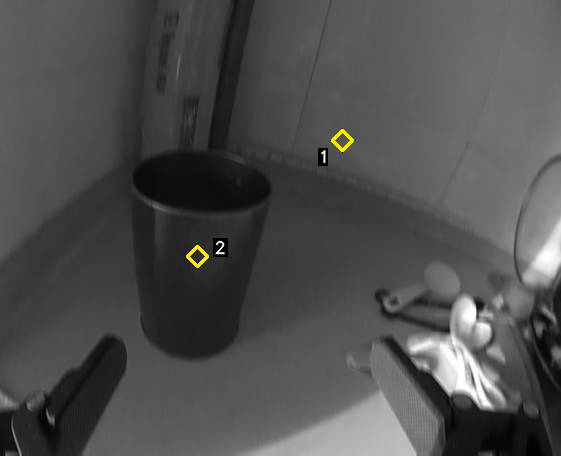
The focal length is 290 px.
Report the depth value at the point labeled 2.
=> 0.161 meters
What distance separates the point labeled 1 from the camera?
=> 0.499 meters
